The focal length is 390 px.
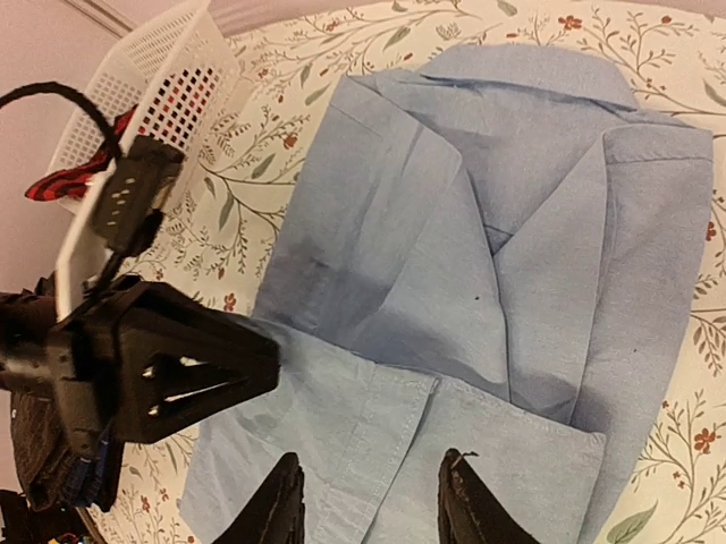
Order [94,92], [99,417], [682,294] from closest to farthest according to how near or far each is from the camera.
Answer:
1. [99,417]
2. [682,294]
3. [94,92]

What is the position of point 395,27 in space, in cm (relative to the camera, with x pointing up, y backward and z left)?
(22.1, -30.4, -2.8)

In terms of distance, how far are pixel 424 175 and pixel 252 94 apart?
0.828 feet

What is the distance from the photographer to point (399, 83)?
0.255 m

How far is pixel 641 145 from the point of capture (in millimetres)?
173

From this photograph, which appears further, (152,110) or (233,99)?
(233,99)

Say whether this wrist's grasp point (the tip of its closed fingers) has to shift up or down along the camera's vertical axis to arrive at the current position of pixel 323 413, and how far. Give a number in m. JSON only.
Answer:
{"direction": "down", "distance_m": 0.028}

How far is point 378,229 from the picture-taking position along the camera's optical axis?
0.808 ft

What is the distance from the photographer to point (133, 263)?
1.362 feet

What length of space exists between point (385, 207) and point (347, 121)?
76 mm

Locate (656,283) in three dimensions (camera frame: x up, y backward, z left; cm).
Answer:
(-0.7, -16.4, -15.3)

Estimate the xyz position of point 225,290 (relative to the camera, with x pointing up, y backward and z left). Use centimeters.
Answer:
(-1.8, -31.6, 11.9)

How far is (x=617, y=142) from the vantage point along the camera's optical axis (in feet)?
0.587

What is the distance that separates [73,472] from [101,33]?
65.8 cm

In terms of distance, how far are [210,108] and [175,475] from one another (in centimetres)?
38.0

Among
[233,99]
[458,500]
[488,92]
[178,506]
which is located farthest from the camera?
[233,99]

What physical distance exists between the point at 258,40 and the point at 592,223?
43.7 centimetres

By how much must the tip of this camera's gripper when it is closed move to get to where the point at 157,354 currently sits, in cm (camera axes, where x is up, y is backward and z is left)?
(1.6, -5.7, 9.2)

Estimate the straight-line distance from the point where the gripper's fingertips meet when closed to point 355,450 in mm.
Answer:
112

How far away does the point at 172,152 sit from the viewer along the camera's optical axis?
0.503 feet

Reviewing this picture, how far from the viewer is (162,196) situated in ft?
0.534

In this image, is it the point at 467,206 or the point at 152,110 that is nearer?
the point at 467,206

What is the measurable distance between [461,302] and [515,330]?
0.107 ft

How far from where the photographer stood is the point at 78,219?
0.136m

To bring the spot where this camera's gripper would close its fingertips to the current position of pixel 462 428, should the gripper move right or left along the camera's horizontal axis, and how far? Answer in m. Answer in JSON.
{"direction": "right", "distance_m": 0.047}

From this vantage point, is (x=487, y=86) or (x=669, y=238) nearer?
(x=669, y=238)

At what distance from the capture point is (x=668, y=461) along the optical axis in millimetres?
139
